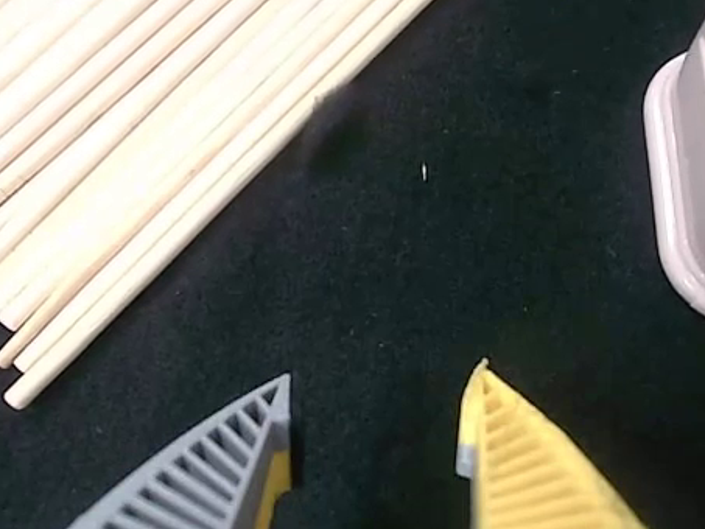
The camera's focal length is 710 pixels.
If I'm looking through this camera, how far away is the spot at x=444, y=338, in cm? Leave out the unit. 16.1
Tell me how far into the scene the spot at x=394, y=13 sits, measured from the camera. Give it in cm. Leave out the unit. 19.1
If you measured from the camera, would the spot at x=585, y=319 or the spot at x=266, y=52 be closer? spot at x=585, y=319
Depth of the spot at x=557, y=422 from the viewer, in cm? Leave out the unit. 15.4
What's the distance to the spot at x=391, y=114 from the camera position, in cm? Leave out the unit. 18.3
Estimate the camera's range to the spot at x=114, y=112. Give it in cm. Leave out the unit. 18.7
